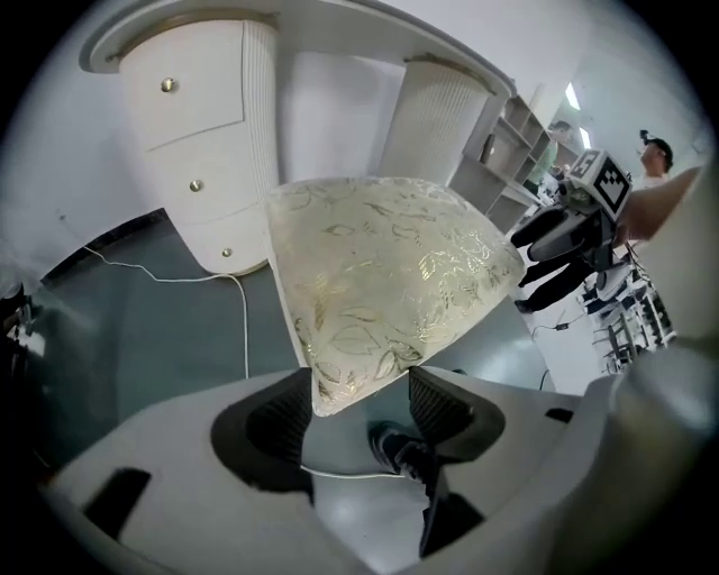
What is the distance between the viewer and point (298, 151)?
658 millimetres

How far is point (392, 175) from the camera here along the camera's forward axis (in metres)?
0.566

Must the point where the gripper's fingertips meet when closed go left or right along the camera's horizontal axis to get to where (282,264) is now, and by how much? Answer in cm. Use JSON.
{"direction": "left", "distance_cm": 6.1}

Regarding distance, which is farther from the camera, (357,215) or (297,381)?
(357,215)

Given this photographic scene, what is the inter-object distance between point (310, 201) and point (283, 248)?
0.049m

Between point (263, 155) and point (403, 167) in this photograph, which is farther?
point (403, 167)

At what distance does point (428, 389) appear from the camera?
0.069m

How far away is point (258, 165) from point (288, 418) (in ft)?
1.688

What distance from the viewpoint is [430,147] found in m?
0.447

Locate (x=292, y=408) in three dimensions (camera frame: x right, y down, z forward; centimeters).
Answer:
(-3.0, 5.5, 6.4)

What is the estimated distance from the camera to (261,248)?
52.1cm

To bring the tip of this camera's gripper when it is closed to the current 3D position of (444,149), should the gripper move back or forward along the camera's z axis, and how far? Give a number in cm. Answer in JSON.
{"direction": "forward", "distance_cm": 33.8}

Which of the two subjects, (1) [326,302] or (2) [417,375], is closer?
(2) [417,375]

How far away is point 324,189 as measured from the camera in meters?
0.137

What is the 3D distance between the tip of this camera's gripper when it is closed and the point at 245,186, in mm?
489

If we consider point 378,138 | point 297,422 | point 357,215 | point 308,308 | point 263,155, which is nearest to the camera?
point 297,422

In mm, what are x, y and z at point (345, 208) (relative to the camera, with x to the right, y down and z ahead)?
(-12, -65, 130)

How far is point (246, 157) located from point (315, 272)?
1.385 feet

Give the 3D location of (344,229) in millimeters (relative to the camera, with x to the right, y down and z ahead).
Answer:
(-12, -43, 122)

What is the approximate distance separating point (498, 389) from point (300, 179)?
1.030m

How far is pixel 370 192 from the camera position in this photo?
0.470 feet

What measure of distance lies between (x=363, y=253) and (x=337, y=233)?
0.025 metres

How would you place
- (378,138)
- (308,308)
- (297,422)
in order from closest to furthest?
(297,422), (308,308), (378,138)

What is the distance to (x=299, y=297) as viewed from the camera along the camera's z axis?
0.102 meters

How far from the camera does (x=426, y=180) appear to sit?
54.6cm

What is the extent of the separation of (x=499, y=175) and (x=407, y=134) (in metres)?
0.704

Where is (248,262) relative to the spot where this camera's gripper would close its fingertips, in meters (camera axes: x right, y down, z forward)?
(-0.390, -0.141, 0.409)
